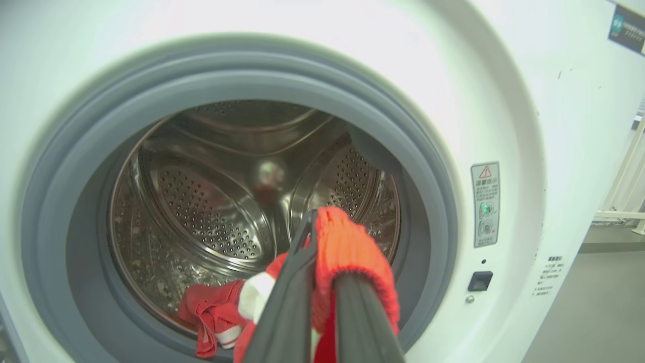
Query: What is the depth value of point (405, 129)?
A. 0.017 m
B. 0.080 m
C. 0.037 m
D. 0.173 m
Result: D
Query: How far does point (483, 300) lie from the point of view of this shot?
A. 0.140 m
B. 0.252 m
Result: B
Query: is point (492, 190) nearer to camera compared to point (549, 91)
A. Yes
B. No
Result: B
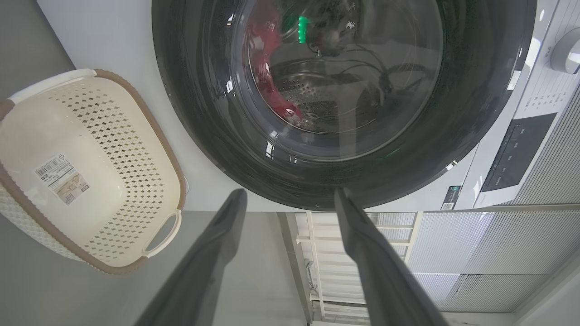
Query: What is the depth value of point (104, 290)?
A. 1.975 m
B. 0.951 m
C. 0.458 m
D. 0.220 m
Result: C
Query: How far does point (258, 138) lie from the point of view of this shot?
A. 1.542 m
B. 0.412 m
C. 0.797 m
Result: B
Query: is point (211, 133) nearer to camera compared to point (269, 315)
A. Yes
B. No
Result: A
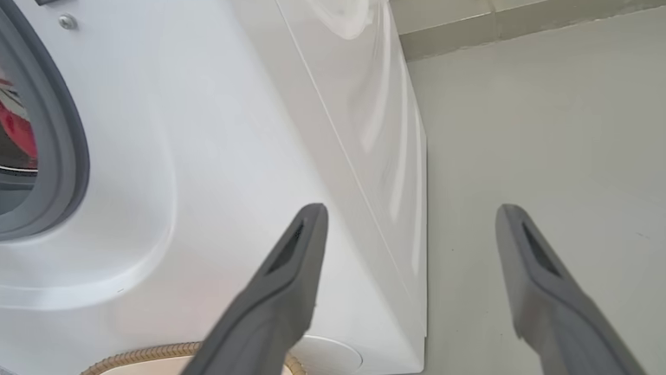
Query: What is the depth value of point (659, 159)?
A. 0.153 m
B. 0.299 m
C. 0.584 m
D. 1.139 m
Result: C
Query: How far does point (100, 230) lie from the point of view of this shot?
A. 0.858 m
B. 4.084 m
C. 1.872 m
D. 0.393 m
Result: D
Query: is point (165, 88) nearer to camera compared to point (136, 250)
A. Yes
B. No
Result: A
